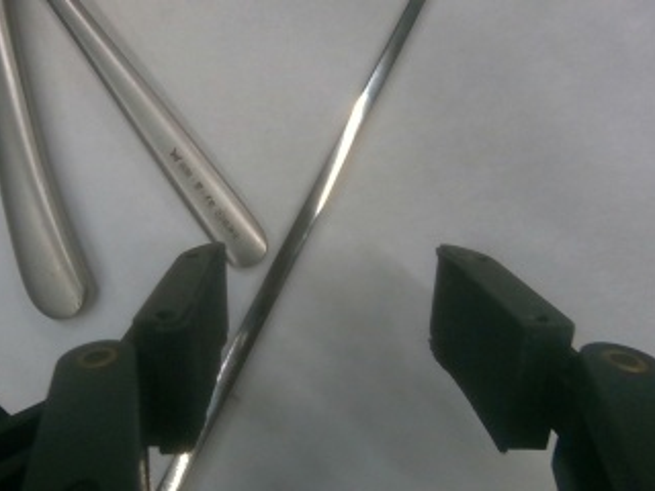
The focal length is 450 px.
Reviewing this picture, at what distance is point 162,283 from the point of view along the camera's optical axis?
0.258 feet

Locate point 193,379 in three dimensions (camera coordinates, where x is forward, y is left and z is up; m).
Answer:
(0.068, 0.021, -0.021)

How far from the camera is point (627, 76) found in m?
0.131

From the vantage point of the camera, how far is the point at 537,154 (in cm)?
13.0

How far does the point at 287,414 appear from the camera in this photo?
125 mm

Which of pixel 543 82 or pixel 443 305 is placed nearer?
pixel 443 305

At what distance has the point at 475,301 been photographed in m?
0.082

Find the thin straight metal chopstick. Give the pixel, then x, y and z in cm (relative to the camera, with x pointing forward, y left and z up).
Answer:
(338, 154), at (12.6, -0.3, 2.6)

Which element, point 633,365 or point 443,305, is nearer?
point 633,365

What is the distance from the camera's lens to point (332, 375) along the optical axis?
126mm

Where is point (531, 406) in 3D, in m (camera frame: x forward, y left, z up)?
(0.071, -0.031, -0.025)

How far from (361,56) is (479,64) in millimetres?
33

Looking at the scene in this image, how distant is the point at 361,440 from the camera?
0.415 ft

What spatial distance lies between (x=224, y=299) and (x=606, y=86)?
0.121m

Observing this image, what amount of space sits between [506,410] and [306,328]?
0.206 feet

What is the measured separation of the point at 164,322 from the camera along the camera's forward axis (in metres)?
0.067

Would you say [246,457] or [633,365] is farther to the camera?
[246,457]

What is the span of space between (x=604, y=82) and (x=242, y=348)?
126 millimetres
